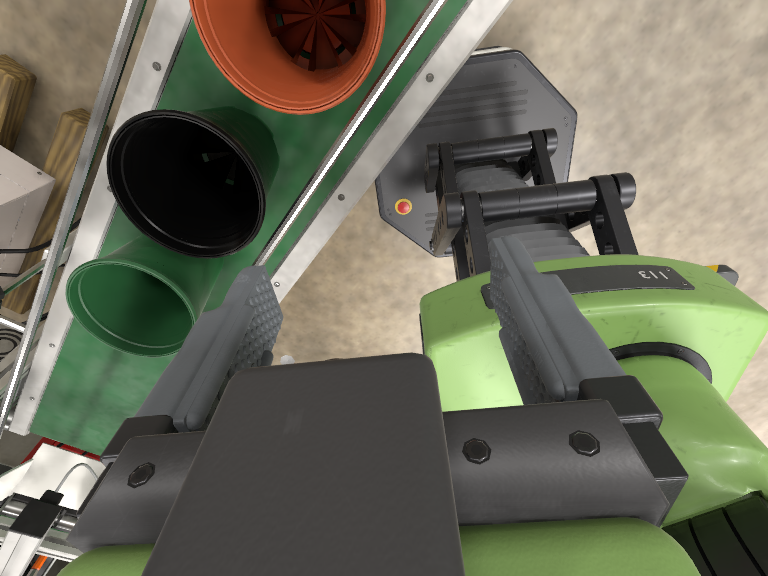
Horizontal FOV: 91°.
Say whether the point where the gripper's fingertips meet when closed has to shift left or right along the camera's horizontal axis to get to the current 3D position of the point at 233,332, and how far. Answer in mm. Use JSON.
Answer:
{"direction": "left", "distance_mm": 46}

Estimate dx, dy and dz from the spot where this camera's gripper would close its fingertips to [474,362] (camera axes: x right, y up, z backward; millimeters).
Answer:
(81, -69, -175)

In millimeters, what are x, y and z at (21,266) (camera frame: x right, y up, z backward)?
(-1310, 78, -1372)

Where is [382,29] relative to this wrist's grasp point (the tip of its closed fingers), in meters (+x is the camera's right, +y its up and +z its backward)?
(0.000, 0.202, -0.143)

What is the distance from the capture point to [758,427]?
201.9 centimetres

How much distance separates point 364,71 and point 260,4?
18.0 cm

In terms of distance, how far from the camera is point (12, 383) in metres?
0.538

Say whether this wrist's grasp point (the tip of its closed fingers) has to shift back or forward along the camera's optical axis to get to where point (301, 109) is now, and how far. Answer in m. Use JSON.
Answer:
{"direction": "forward", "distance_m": 0.176}

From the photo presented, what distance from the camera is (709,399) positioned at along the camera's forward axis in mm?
284

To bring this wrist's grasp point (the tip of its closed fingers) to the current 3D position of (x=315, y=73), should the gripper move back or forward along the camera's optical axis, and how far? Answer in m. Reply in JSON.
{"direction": "forward", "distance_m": 0.277}

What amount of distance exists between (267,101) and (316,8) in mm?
172

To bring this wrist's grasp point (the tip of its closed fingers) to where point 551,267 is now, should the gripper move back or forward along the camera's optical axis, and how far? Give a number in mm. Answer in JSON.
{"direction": "forward", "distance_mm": 192}

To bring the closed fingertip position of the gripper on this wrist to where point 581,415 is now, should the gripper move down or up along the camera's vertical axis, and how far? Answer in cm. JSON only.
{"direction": "down", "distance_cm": 2.6}

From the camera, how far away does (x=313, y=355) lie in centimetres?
173.8

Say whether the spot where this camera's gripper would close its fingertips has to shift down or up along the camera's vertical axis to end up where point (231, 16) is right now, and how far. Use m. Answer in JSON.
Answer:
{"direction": "up", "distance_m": 0.242}

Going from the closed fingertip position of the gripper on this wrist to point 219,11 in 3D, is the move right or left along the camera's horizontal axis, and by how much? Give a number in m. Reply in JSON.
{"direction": "left", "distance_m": 0.139}

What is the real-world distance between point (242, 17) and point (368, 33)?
12.1 cm

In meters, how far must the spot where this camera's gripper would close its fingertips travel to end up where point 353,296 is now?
1.397

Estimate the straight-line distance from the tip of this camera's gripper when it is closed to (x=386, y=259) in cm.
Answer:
129.7

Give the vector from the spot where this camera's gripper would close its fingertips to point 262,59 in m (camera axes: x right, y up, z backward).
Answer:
(-0.120, 0.226, -0.223)
